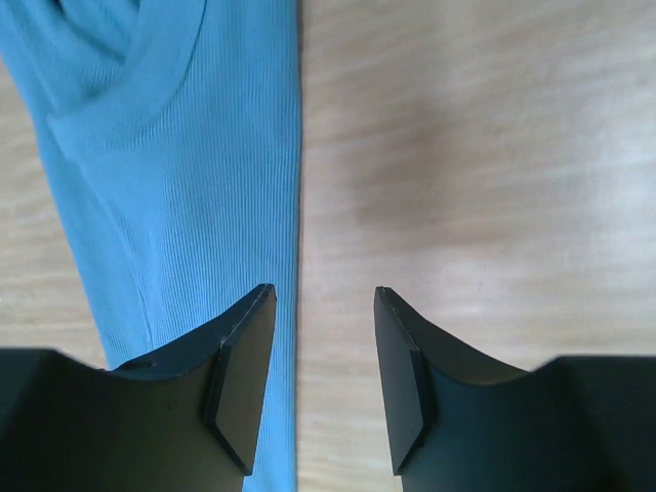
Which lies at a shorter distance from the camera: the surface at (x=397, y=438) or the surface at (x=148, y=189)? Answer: the surface at (x=397, y=438)
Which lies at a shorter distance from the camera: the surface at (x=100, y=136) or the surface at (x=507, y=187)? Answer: the surface at (x=507, y=187)
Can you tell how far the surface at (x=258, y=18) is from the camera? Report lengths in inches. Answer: 6 inches
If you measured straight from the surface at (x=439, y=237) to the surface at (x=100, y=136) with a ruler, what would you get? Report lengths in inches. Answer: 6 inches
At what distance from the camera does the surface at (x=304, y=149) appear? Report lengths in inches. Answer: 7 inches
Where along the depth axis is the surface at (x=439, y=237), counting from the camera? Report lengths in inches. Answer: 7 inches
